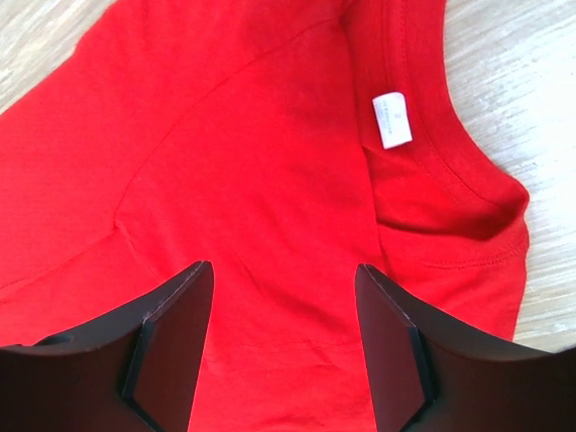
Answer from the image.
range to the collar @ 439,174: 20cm.
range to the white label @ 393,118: 19cm.
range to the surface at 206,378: 32cm.
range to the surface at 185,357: 11cm.
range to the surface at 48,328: 36cm.
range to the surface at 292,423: 31cm.
